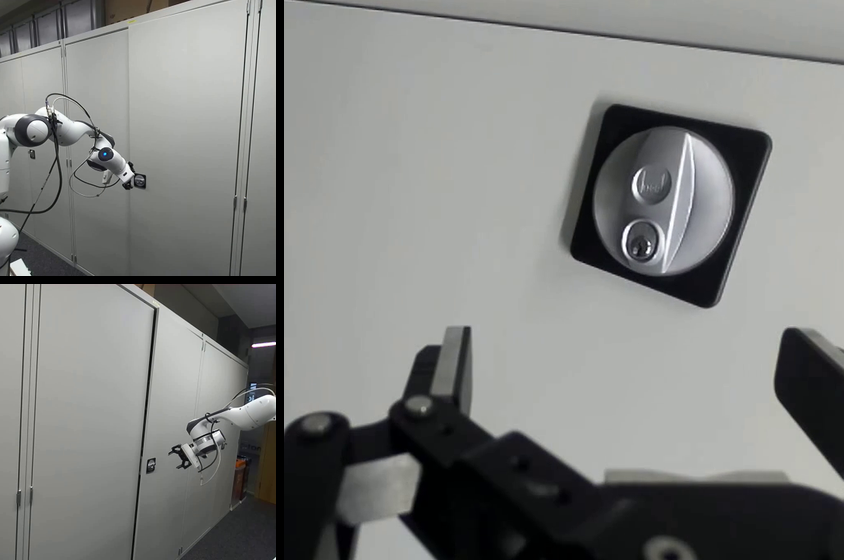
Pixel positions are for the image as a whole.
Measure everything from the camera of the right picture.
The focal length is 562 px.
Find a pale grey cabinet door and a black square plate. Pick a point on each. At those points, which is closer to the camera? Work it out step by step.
Pale grey cabinet door: at (323, 189), depth ≈ 46.4 cm
Black square plate: at (737, 160), depth ≈ 27.7 cm
Compare the depths: 27.7 < 46.4
Closer: black square plate
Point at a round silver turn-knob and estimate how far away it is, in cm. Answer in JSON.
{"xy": [663, 201], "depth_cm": 28.7}
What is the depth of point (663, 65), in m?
0.30
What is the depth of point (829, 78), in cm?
25.7
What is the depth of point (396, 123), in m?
0.41
